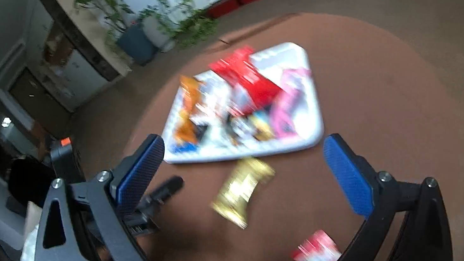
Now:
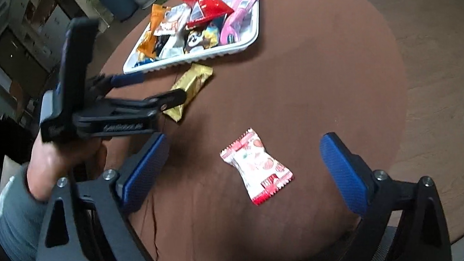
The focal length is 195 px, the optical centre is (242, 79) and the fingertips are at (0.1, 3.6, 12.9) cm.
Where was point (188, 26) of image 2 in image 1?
[233, 114]
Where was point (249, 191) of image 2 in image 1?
out of view
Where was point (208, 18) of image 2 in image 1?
[256, 104]
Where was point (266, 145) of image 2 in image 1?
[339, 245]
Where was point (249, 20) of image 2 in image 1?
[302, 100]
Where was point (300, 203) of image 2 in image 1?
out of view
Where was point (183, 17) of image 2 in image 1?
[223, 98]
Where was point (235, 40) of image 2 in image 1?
[292, 130]
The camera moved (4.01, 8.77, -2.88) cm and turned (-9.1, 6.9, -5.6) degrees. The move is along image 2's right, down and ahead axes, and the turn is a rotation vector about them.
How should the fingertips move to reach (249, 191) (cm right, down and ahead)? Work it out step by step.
Same point in image 1: out of view, so can't triangulate
Depth by eye ≈ 15.8 cm
Right of the camera ≈ 0.6 cm
Down from the camera ≈ 10.3 cm
Offset = (right, down, depth) - fingertips = (0.6, 10.3, 15.8) - (0.1, 3.6, 12.9) = (0.5, 6.7, 2.9) cm
Is that point where the fingertips would close? no
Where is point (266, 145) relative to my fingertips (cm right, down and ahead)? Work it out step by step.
Same point in image 1: (339, 245)
Lens distortion: too large to triangulate
Depth by eye ≈ 18.6 cm
Right of the camera ≈ 2.4 cm
Down from the camera ≈ 6.6 cm
Offset = (right, down, depth) - fingertips = (2.4, 6.6, 18.6) - (0.1, 3.6, 12.9) = (2.3, 3.0, 5.7) cm
Is that point where the fingertips would close? no
